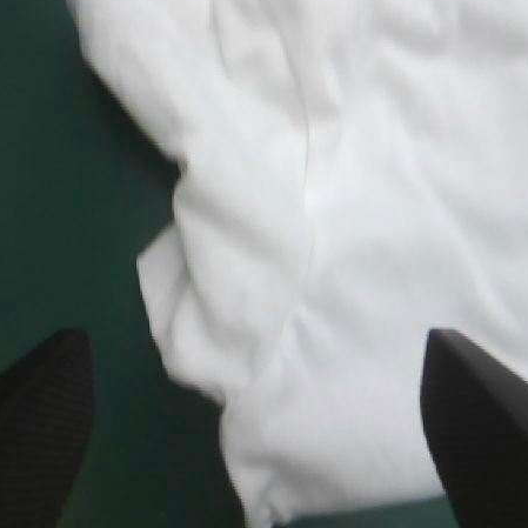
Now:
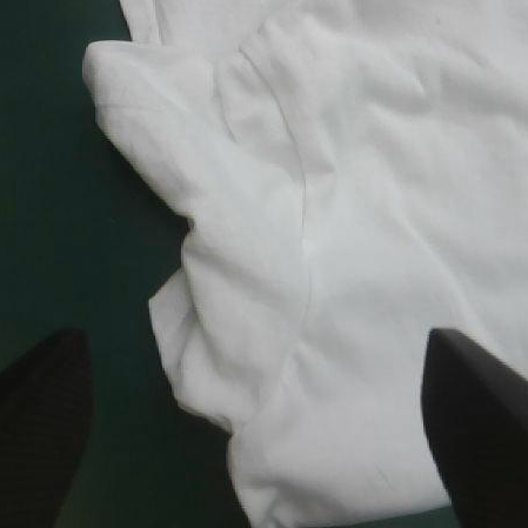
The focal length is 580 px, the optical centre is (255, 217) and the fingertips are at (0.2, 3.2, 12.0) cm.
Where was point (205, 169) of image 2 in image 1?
[199, 104]
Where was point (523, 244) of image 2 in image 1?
out of view
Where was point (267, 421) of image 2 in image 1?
[263, 392]
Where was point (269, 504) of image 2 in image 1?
[264, 485]
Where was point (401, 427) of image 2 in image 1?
[405, 405]
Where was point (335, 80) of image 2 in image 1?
[344, 8]
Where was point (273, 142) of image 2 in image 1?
[274, 80]
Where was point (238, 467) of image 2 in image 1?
[231, 443]
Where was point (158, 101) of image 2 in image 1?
[149, 25]
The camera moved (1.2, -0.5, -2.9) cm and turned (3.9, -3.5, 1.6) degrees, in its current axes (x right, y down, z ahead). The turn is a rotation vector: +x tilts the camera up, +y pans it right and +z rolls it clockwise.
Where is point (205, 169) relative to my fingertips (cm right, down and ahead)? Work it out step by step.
In image 1: (199, 104)
Lens distortion: small
Without the rotation = (199, 104) rotated by (-3.9, 3.5, -1.6) degrees = (232, 146)
Shift in x = 232 - 205 = 27 px
Pixels from centre = 232 - 255 = -23 px
Depth = (focal length · move right - pixels from centre · move ahead) / shift = (580 · 1.2 - (-23) · (-2.9)) / 27 = (696 - 66.7) / 27 = 629.3 / 27 = 23.3 cm
Right of the camera = (x - centre x) · depth / focal length = (205 - 255) · 23.3 / 580 = -2.0 cm
Down from the camera = (y - centre y) · depth / focal length = (169 - 217) · 23.3 / 580 = -1.9 cm
Offset = (right, down, depth) - fingertips = (-2.0, -1.9, 23.3) - (0.2, 3.2, 12.0) = (-2.2, -5.1, 11.3) cm
Between the fingers? no
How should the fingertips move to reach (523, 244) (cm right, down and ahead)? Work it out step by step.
In image 1: out of view, so can't triangulate
Depth by eye ≈ 26.6 cm
Right of the camera = (x - centre x) · depth / focal length = (523 - 255) · 26.6 / 580 = 12.3 cm
Down from the camera = (y - centre y) · depth / focal length = (244 - 217) · 26.6 / 580 = 1.2 cm
Offset = (right, down, depth) - fingertips = (12.3, 1.2, 26.6) - (0.2, 3.2, 12.0) = (12.1, -2.0, 14.6) cm
Between the fingers? no
